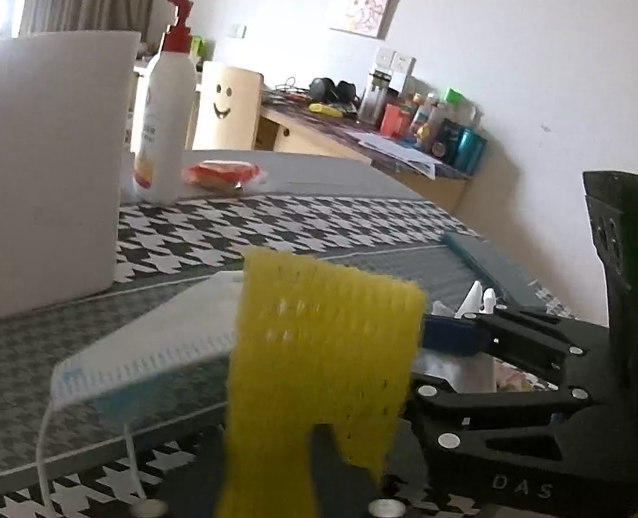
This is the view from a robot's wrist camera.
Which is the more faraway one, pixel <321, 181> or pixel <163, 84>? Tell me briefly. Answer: Pixel <321, 181>.
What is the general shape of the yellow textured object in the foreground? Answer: The yellow textured object is roughly rectangular.
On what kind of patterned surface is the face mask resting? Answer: The face mask is resting on a surface with a black and white houndstooth pattern.
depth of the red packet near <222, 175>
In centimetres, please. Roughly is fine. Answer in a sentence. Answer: I'd say 39 centimetres.
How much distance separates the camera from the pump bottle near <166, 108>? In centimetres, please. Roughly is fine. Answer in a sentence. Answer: It's about 30 centimetres away.
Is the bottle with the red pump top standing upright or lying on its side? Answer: The bottle with the red pump top is standing upright.
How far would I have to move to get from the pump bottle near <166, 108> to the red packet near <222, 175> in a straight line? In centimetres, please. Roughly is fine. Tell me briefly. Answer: About 11 centimetres, straight-line.
